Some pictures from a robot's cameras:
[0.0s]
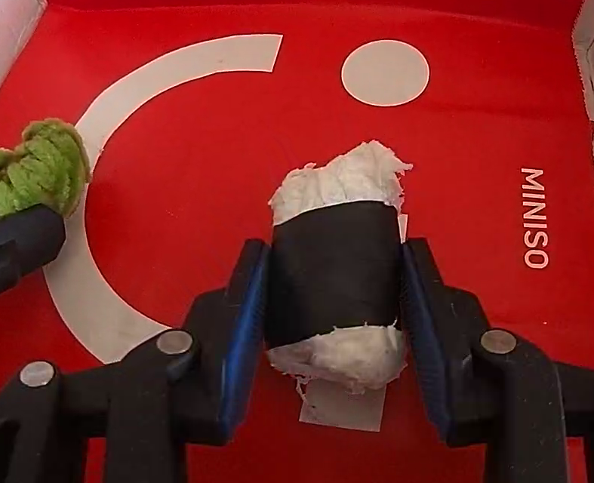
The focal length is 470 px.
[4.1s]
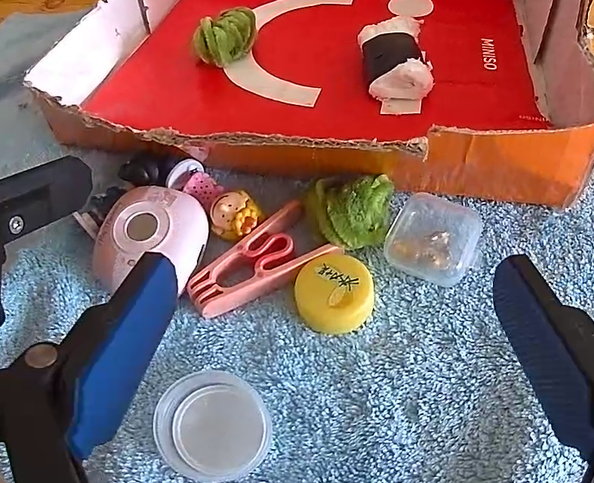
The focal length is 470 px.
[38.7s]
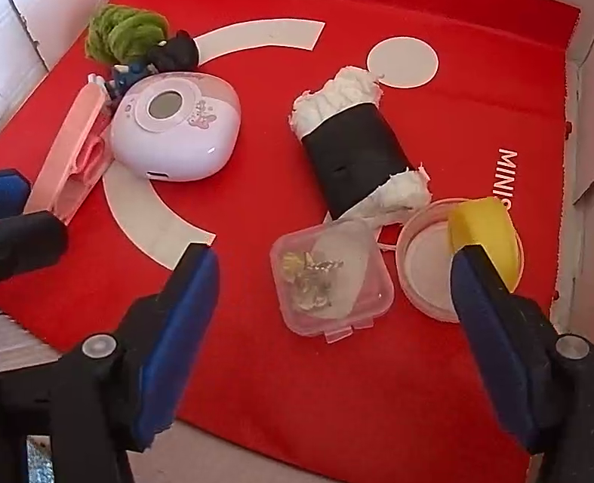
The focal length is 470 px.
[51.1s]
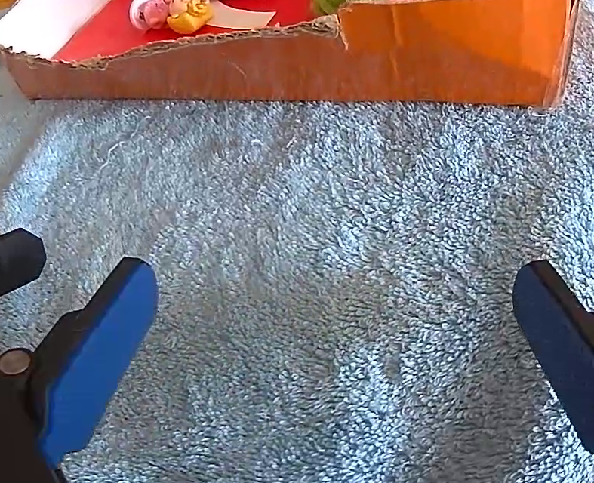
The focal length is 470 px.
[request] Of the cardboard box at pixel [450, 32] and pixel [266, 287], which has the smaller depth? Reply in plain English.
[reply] The closer one is the cardboard box at pixel [450, 32].
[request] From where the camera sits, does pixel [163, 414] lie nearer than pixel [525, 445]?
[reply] no
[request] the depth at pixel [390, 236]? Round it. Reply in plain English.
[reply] Depth: 15 centimeters.
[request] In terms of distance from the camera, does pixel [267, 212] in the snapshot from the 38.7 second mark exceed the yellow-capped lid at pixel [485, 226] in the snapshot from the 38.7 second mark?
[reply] yes
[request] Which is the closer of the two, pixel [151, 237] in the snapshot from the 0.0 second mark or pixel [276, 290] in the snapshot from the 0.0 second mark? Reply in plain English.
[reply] The closer one is pixel [276, 290] in the snapshot from the 0.0 second mark.
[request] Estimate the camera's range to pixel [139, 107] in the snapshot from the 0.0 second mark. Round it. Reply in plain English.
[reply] 17 centimeters, roughly.
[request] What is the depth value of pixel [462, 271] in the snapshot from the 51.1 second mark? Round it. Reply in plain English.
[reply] It's 13 centimeters away.
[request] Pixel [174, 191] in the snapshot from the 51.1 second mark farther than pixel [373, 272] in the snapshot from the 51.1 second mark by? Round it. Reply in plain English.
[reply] I'd say 3 centimeters.
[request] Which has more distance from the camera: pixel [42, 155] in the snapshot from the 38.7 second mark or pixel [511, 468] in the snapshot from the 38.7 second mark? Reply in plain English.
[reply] That would be pixel [42, 155] in the snapshot from the 38.7 second mark.
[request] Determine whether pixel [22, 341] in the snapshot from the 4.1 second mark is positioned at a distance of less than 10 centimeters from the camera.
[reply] no
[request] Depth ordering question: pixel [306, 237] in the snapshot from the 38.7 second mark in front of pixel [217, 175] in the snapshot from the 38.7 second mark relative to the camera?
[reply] yes
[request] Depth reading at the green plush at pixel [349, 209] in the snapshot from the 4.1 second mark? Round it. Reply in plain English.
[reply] I'd say 18 centimeters.
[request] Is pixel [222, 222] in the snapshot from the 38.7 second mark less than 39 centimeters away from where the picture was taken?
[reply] yes
